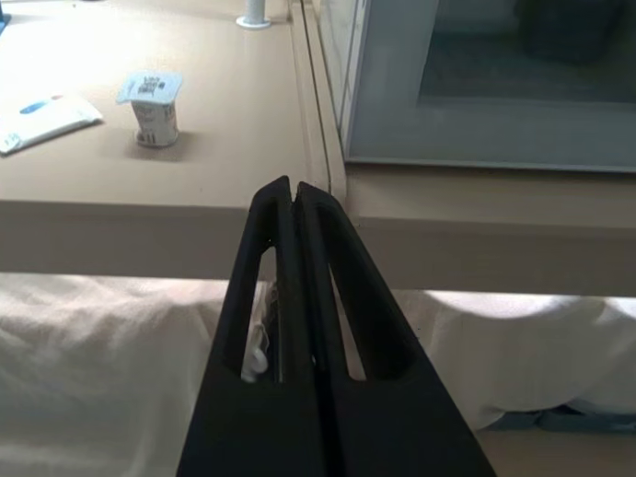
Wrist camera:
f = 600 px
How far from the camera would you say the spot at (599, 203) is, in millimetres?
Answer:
About 629 millimetres.
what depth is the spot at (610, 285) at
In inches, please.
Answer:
About 26 inches.
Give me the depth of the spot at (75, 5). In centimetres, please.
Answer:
About 95 centimetres.
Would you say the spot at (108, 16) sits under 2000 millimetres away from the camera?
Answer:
Yes.
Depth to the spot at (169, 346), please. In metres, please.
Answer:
About 0.83 metres.
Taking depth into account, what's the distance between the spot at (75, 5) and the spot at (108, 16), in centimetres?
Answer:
About 8 centimetres.
